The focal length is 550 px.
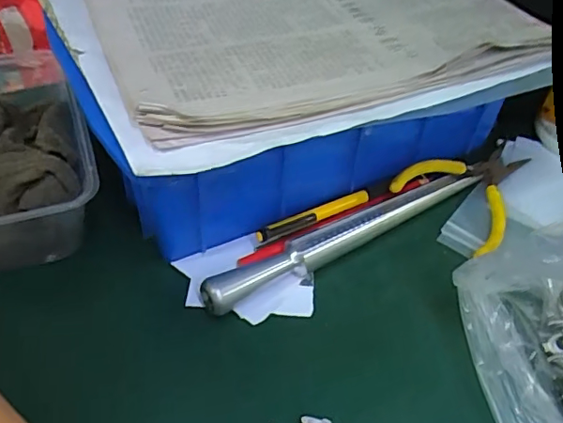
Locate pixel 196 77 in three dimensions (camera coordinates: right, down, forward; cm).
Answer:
(-4.8, -7.6, 31.3)

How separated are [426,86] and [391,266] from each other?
11.3 cm

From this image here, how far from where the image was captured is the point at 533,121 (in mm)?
441

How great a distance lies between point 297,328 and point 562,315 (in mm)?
153

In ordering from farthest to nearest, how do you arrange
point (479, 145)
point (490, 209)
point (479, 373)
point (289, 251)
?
point (479, 145) > point (490, 209) > point (289, 251) > point (479, 373)

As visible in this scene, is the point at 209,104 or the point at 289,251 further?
the point at 289,251

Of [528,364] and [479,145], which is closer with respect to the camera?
[528,364]

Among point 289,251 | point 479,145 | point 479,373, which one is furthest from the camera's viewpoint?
point 479,145

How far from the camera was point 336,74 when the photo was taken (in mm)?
320

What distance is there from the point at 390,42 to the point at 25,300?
27.4cm

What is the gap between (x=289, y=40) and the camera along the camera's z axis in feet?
1.148

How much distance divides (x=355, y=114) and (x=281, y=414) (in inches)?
6.38

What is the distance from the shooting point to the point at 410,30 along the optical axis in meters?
0.357

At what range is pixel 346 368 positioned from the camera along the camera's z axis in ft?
0.976

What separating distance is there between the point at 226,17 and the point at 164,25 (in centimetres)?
4.1

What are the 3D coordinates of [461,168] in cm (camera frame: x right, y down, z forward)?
(12.7, -3.0, 38.9)

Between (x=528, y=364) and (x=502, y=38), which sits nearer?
(x=528, y=364)

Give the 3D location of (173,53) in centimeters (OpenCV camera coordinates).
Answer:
(-6.5, -9.5, 33.0)

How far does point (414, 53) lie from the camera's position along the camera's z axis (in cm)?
33.9

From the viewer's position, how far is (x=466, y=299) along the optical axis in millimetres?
296

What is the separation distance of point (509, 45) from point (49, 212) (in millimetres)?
286

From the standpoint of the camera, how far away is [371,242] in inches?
14.26

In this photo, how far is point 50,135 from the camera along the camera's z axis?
0.334m
